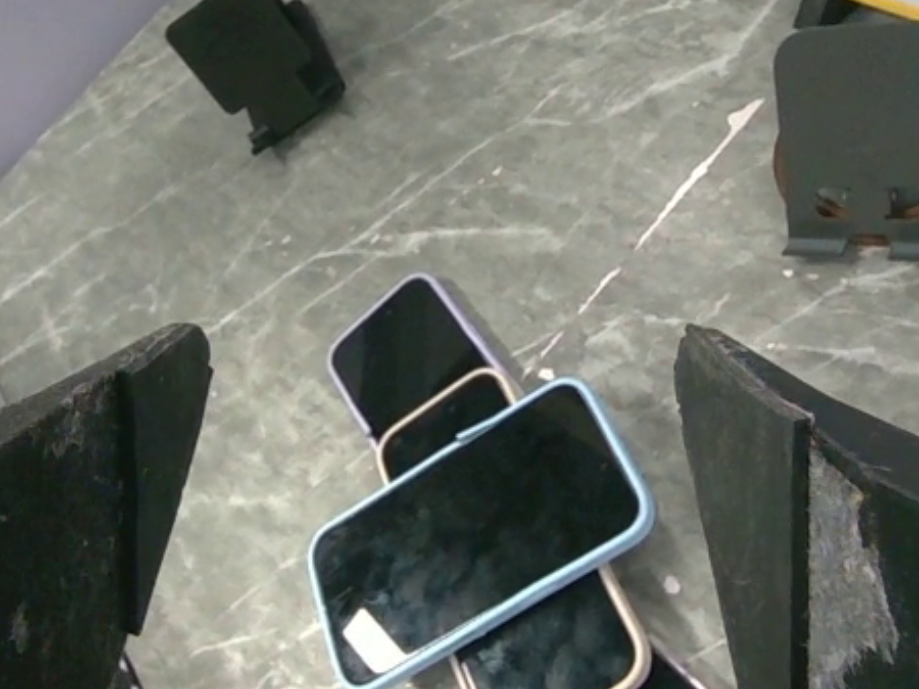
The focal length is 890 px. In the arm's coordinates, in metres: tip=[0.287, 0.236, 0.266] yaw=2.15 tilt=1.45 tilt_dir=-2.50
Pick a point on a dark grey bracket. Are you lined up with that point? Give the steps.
Dark grey bracket: at (871, 127)
Where the gripper would land, going straight down: (735, 599)
Gap right in the image ≈ 0.090 m
Gap up in the image ≈ 0.165 m
Image right, in the arm's axes = (cos(yaw), sin(yaw)) = (cos(2.15), sin(2.15)) = (-0.547, 0.837)
Image up, in the arm's axes = (-sin(yaw), cos(yaw)) = (-0.837, -0.547)
Move = gap right × image right + gap up × image up = 0.090 × (-0.547, 0.837) + 0.165 × (-0.837, -0.547) = (-0.187, -0.015) m
Target = tip + move = (0.287, 0.236) + (-0.187, -0.015) = (0.100, 0.221) m
Length of the move = √((-0.187)² + (-0.015)²) = 0.188 m
Lined up (within 0.02 m)? 0.188 ≥ 0.02, so no
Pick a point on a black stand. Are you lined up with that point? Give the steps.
Black stand: at (246, 39)
Where the gripper would land, going straight down: (735, 599)
Gap right in the image ≈ -0.238 m
Gap up in the image ≈ 0.332 m
Image right, in the arm's axes = (cos(yaw), sin(yaw)) = (cos(2.15), sin(2.15)) = (-0.547, 0.837)
Image up, in the arm's axes = (-sin(yaw), cos(yaw)) = (-0.837, -0.547)
Move = gap right × image right + gap up × image up = -0.238 × (-0.547, 0.837) + 0.332 × (-0.837, -0.547) = (-0.148, -0.381) m
Target = tip + move = (0.287, 0.236) + (-0.148, -0.381) = (0.139, -0.145) m
Length of the move = √((-0.148)² + (-0.381)²) = 0.409 m
Lined up (within 0.02 m)? 0.409 ≥ 0.02, so no
